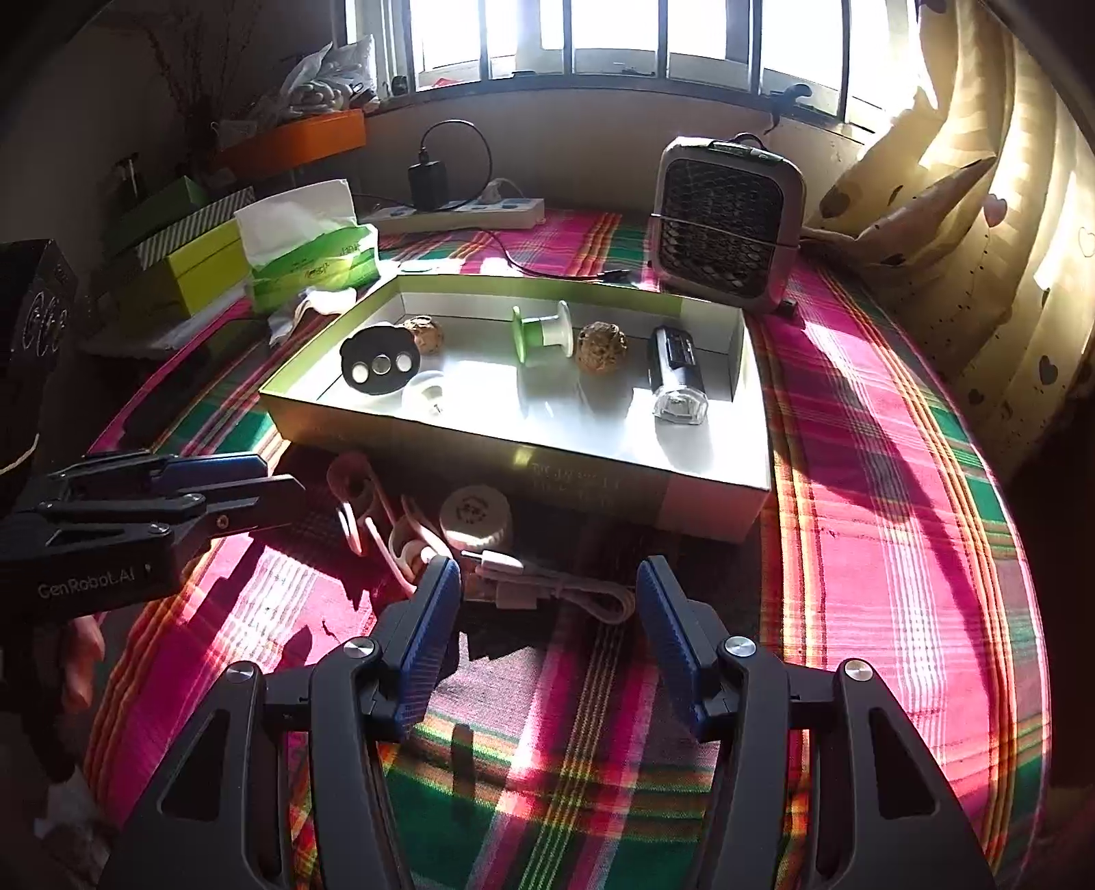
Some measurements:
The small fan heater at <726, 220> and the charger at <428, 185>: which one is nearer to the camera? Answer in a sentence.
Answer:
Between the small fan heater at <726, 220> and the charger at <428, 185>, the one that comes first in depth is the small fan heater.
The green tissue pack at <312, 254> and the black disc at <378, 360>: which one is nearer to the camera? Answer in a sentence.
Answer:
Between the green tissue pack at <312, 254> and the black disc at <378, 360>, the one that comes first in depth is the black disc.
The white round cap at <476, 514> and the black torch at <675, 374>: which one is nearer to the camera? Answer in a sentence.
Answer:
Between the white round cap at <476, 514> and the black torch at <675, 374>, the one that comes first in depth is the white round cap.
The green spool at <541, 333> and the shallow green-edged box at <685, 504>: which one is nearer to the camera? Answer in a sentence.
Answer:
Between the green spool at <541, 333> and the shallow green-edged box at <685, 504>, the one that comes first in depth is the shallow green-edged box.
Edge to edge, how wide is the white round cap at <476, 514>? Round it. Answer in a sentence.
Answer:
The width of the white round cap at <476, 514> is 3 centimeters.
